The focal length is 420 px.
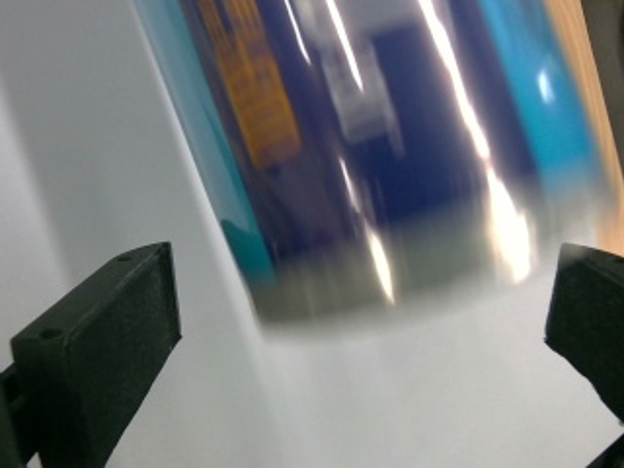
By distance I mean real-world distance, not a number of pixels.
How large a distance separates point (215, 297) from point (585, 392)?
299 millimetres

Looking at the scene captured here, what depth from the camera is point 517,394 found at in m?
0.290

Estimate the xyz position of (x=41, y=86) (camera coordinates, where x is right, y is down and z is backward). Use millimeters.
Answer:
(-117, -64, -186)

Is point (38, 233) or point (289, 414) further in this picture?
point (289, 414)

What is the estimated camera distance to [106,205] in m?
0.193

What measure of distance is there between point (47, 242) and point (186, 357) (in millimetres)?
79

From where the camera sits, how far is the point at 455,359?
0.270 metres

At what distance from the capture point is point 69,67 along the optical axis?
0.191 metres

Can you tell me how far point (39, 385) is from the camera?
2.38 inches

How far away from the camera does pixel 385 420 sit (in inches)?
9.67

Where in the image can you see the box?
(383, 155)

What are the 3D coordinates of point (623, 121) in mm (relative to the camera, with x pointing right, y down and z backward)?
(966, -348, -1272)

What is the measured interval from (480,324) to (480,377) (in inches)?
1.37

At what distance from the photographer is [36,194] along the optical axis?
183mm

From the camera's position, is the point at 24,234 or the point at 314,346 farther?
the point at 314,346

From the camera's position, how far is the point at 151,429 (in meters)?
0.194

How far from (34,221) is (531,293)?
0.307 m

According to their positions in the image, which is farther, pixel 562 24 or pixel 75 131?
pixel 562 24
